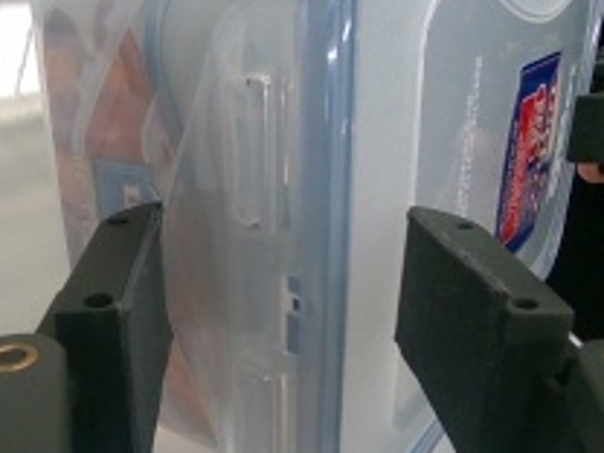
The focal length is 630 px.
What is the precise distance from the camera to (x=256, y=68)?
0.102m

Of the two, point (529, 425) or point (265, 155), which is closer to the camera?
point (529, 425)

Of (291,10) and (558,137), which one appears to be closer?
(291,10)

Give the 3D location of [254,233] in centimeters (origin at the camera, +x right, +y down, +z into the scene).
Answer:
(-0.9, 0.1, 10.9)

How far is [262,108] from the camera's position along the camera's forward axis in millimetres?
102

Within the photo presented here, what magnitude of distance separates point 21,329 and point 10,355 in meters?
0.236

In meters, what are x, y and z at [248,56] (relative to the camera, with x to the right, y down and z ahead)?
(-0.009, -0.027, 0.102)

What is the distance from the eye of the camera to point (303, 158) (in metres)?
0.101

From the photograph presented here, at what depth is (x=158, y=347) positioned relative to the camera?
3.75 inches

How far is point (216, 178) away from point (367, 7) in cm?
3.7

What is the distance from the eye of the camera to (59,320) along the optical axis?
7.5 cm

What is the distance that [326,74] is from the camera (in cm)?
9.8

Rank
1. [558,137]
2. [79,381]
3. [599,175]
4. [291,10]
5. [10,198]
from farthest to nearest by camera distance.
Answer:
[10,198] → [599,175] → [558,137] → [291,10] → [79,381]

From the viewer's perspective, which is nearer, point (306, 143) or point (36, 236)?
point (306, 143)

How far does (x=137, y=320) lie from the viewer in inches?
3.20

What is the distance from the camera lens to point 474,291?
89 millimetres

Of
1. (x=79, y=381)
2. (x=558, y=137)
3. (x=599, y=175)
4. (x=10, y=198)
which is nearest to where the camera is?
(x=79, y=381)

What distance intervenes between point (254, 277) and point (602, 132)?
15.4 cm

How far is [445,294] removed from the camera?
0.096 metres

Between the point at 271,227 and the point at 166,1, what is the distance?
0.043 metres

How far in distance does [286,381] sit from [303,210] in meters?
0.034

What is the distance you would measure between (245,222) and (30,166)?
0.290m

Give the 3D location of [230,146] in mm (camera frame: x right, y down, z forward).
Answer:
(-12, -13, 107)
